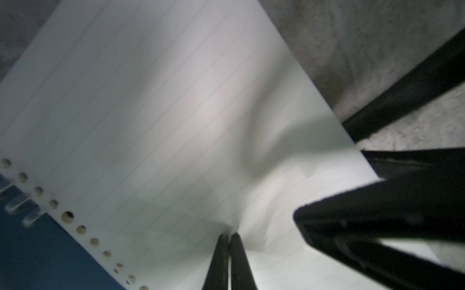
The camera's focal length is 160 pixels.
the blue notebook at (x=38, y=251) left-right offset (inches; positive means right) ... -4
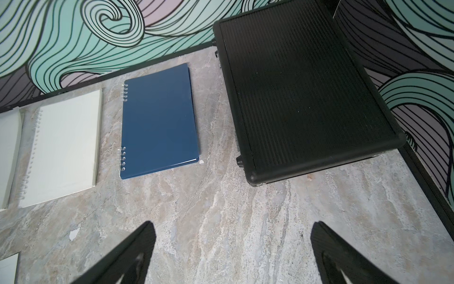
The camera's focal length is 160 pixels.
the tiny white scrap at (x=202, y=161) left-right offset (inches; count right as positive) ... -2
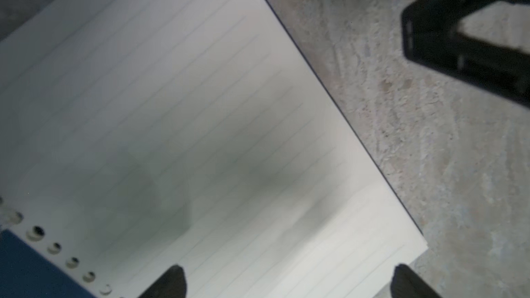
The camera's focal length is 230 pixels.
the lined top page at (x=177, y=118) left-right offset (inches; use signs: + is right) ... -2
